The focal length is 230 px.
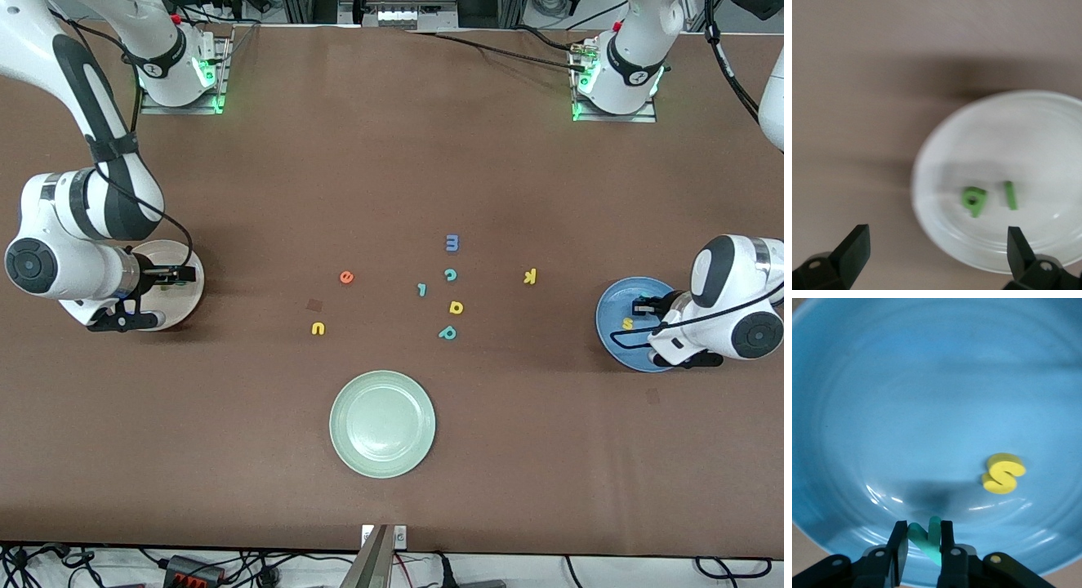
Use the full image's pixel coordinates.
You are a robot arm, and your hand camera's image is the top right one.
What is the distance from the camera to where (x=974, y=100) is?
0.671 feet

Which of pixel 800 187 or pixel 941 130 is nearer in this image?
pixel 941 130

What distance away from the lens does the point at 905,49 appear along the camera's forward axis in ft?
0.648

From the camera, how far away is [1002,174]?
22.4 centimetres

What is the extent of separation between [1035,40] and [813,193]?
27.7cm

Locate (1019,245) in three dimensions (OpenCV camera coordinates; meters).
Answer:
(0.044, 0.053, 0.120)

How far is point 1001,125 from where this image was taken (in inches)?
8.02

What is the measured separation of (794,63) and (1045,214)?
281 millimetres

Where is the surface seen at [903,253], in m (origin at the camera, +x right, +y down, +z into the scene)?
(-0.042, 0.136, 0.295)

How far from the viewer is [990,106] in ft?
0.621

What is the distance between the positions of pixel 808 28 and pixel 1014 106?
0.184 metres

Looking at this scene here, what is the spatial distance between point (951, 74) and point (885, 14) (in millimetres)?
70

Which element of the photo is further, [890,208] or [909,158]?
[890,208]

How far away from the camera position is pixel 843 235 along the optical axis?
298 millimetres

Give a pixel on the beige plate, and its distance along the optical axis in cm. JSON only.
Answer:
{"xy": [1076, 140], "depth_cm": 19.7}

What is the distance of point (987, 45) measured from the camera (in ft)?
0.608

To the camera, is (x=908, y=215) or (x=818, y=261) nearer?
(x=818, y=261)

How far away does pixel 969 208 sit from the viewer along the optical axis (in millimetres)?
239
